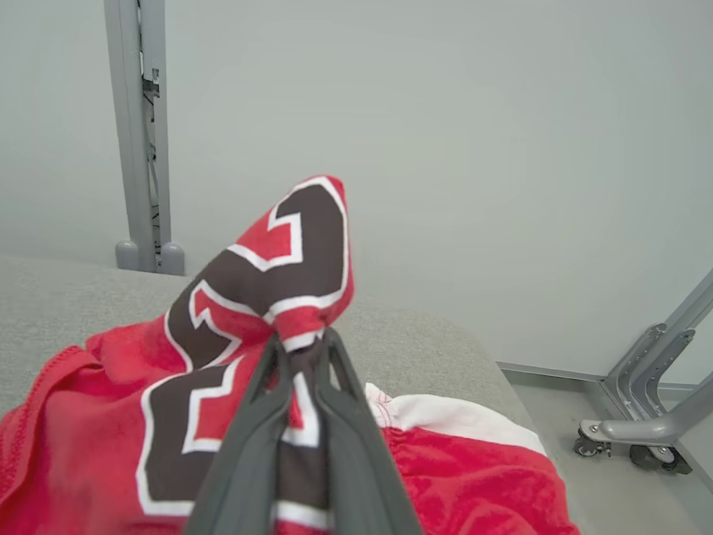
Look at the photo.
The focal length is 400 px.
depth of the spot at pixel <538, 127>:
614mm
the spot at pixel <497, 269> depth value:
726mm
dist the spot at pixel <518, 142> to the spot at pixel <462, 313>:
304mm
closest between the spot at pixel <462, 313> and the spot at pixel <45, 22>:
The spot at pixel <45, 22>
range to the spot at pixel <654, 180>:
669mm
